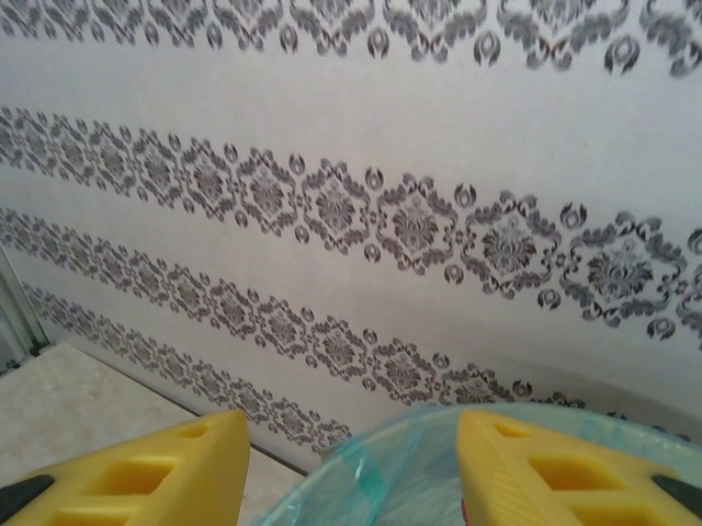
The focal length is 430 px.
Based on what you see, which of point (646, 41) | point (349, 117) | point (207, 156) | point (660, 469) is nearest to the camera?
point (660, 469)

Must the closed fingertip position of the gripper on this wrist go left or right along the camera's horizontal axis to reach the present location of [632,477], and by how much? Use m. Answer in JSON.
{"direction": "right", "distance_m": 0.041}

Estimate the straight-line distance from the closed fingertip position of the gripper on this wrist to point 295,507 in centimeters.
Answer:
9.6

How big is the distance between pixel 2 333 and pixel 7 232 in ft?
0.618

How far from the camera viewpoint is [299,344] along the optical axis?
400 mm

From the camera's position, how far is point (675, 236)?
0.701 ft

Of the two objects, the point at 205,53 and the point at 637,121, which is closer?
the point at 637,121

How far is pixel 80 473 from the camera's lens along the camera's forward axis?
0.211 feet

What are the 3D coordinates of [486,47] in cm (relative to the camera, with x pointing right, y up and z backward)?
(6.8, 11.0, -21.4)

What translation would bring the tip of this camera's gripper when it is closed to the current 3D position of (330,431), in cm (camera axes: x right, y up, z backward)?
(-2.2, -13.4, -35.1)

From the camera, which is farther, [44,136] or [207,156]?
[44,136]

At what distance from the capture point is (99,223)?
46.5 centimetres

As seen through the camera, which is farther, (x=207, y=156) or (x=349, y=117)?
(x=207, y=156)

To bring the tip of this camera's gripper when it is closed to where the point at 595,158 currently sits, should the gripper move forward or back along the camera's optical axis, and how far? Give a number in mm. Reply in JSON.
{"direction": "forward", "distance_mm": 121}

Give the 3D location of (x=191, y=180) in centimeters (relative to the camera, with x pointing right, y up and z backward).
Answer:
(-13.5, 7.4, -36.3)

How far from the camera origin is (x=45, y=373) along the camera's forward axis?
628 mm

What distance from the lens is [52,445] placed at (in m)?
0.527

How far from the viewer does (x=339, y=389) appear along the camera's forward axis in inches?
15.94

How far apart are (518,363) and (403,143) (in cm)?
16.7

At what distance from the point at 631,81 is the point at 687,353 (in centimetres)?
15.2

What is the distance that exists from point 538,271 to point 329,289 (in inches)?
6.25

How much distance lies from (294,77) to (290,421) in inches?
13.93

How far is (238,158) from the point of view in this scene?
0.327 meters

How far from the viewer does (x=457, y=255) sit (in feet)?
0.911

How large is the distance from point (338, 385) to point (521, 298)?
199 mm

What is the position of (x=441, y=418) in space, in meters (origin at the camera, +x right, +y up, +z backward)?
(0.042, -0.070, -0.201)

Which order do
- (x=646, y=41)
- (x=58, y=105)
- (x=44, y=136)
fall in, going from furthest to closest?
(x=44, y=136) > (x=58, y=105) > (x=646, y=41)
